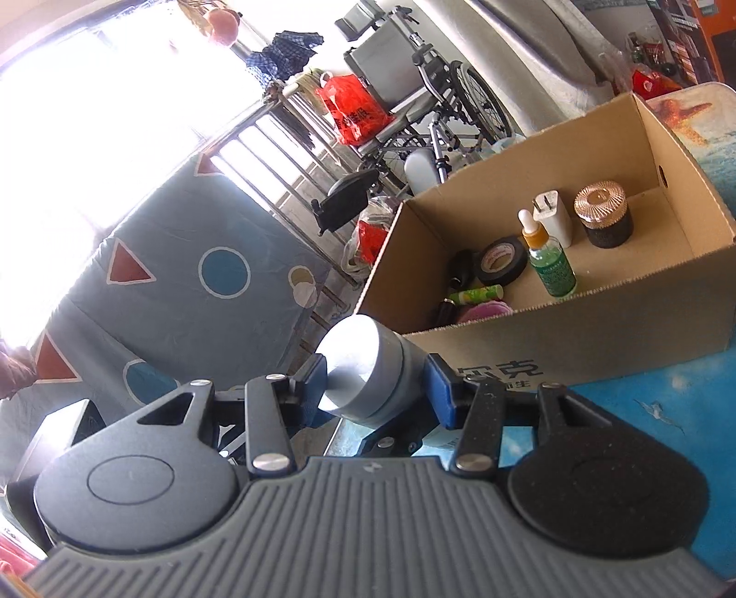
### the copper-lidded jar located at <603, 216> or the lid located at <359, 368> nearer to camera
the lid

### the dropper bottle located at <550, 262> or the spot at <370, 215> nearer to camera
the dropper bottle located at <550, 262>

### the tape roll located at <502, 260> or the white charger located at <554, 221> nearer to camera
the white charger

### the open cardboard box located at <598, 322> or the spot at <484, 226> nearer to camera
the open cardboard box located at <598, 322>

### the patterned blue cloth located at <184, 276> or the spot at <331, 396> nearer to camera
the spot at <331, 396>

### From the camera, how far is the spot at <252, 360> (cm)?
~132.9 centimeters

